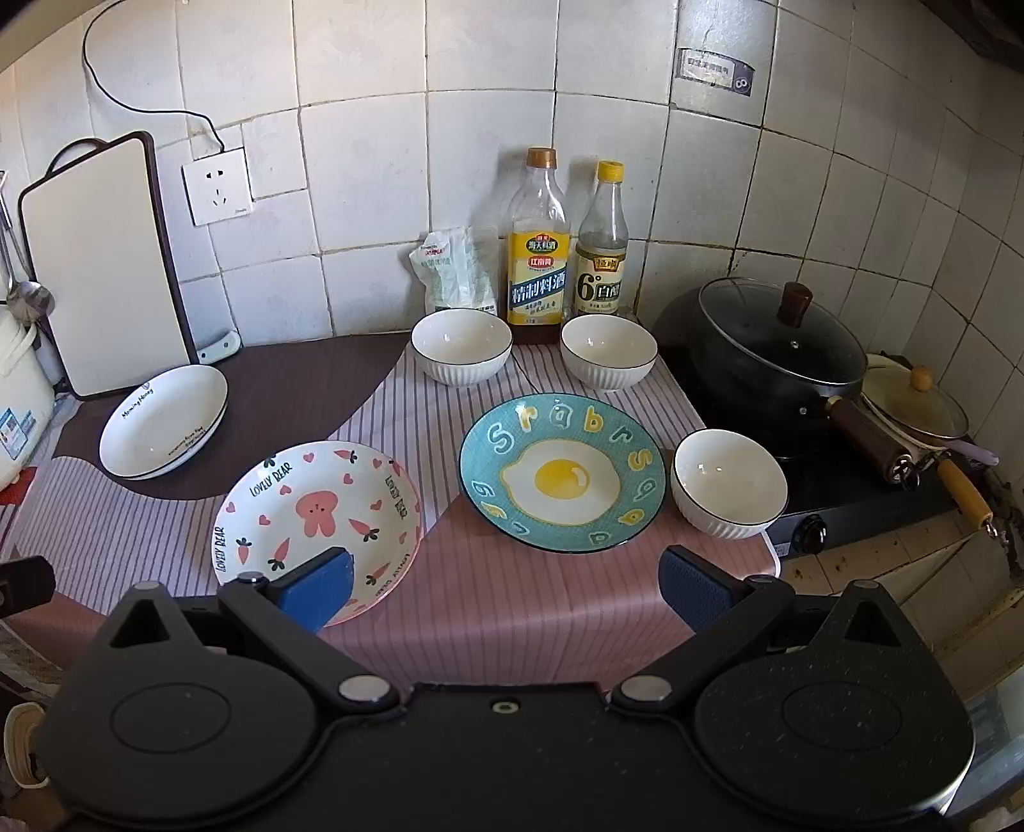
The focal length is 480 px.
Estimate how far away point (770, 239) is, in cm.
63.1
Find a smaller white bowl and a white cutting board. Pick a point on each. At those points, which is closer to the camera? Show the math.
Smaller white bowl: pixel (460, 347), depth ≈ 58.2 cm
White cutting board: pixel (115, 296), depth ≈ 46.3 cm
Compare the depths: 46.3 < 58.2
Closer: white cutting board
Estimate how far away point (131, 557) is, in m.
0.380
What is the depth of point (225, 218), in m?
0.479
